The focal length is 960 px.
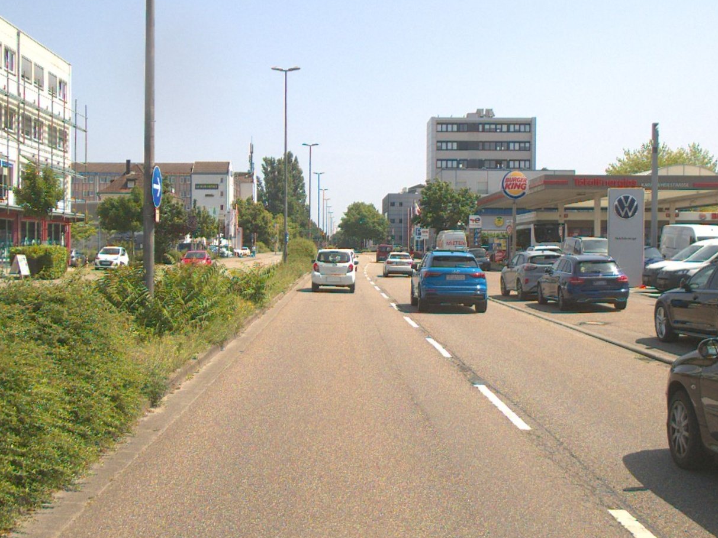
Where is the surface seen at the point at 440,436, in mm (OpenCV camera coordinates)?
(716, 1415, 8521)

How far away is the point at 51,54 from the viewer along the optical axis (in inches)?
2556

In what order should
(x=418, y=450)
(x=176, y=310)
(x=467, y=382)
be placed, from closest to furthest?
(x=418, y=450)
(x=467, y=382)
(x=176, y=310)

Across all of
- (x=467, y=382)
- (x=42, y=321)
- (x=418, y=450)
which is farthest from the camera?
(x=467, y=382)

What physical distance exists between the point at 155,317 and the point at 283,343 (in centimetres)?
299

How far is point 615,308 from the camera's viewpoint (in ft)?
87.5

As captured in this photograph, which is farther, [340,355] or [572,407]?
[340,355]

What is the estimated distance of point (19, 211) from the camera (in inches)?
2299

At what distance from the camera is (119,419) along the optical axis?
7.34 m

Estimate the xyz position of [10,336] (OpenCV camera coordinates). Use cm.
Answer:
(-190, 35, 519)

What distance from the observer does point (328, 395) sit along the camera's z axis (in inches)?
417

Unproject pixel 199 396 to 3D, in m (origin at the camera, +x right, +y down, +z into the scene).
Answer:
(-1.73, 1.31, 10.31)

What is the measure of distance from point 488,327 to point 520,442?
1263 centimetres

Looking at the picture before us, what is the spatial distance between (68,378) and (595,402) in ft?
20.7

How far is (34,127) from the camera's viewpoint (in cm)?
6147

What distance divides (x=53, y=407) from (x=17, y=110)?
2246 inches

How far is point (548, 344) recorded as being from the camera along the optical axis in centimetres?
1730

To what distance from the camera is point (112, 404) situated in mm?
7308

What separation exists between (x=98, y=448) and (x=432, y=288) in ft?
60.8

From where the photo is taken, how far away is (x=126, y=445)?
24.8 feet

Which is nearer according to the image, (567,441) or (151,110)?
(567,441)

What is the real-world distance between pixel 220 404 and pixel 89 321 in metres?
3.17
